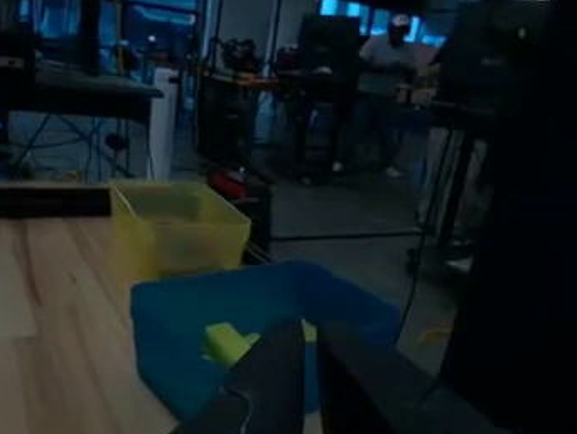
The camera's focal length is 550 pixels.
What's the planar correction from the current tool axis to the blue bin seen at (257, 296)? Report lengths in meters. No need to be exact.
Go 0.01 meters to the left and 0.16 meters down.
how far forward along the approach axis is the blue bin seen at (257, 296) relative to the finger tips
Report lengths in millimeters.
Looks like 345 millimeters.
